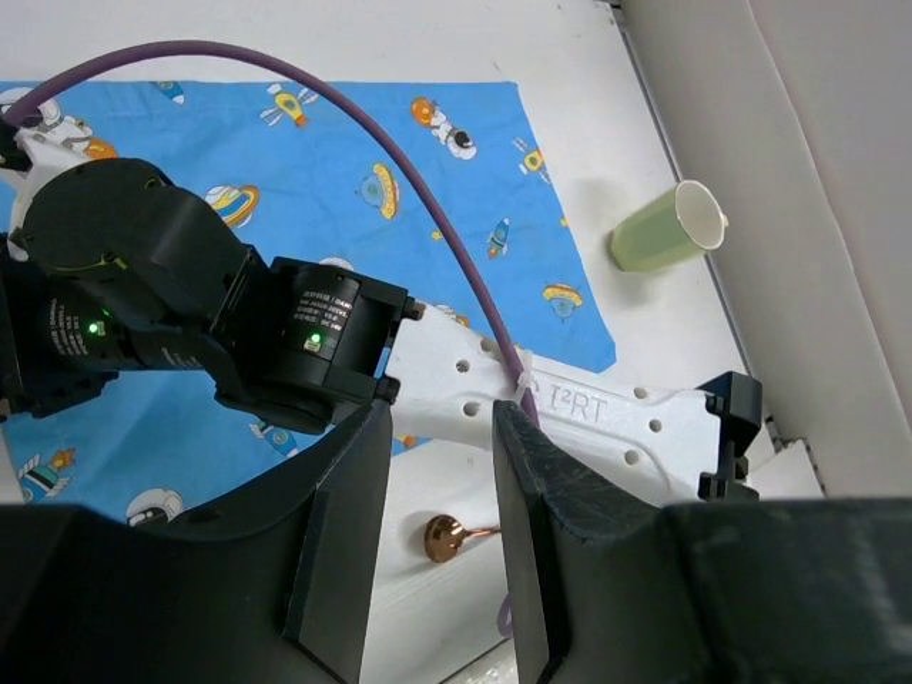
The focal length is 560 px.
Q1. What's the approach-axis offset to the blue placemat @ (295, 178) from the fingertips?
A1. 34.9 centimetres

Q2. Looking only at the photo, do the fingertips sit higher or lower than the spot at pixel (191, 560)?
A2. Higher

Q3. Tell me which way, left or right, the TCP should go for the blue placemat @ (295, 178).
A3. Left

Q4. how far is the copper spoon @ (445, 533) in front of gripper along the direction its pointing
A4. 9.5 centimetres

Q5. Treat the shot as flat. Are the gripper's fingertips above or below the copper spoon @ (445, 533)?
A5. Above

